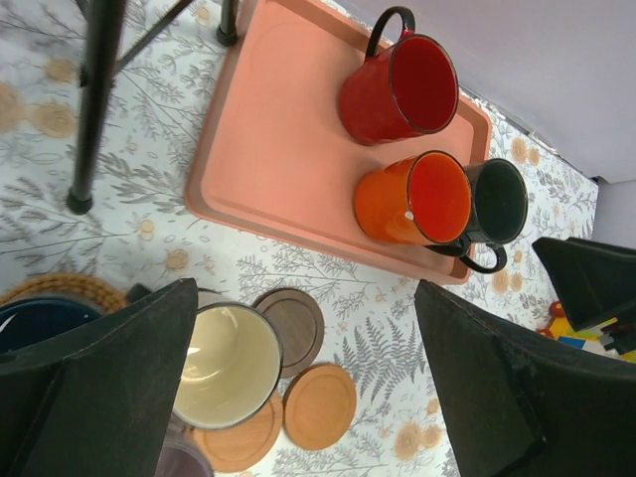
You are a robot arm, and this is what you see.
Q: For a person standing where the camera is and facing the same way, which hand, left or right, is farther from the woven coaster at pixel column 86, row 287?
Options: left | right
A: right
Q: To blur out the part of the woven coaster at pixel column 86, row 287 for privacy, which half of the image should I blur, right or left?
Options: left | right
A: left
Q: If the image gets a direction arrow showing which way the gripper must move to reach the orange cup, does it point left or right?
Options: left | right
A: right
